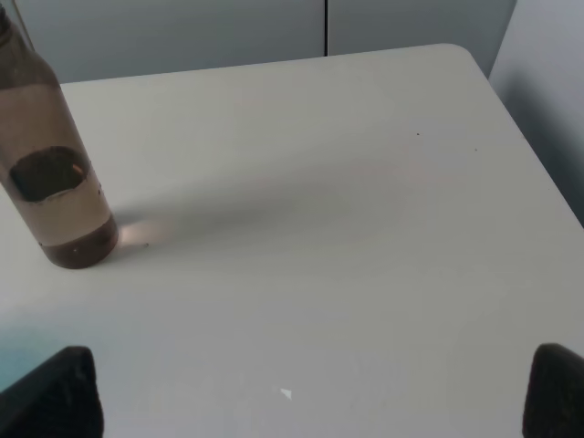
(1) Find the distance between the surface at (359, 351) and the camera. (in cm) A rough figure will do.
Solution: 39
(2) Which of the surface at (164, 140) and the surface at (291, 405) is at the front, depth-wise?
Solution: surface at (291, 405)
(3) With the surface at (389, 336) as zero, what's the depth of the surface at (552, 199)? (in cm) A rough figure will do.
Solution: 9
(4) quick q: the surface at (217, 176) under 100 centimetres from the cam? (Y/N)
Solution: Y
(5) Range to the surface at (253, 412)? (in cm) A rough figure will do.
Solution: 36
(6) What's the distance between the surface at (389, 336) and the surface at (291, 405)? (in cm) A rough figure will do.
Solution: 9
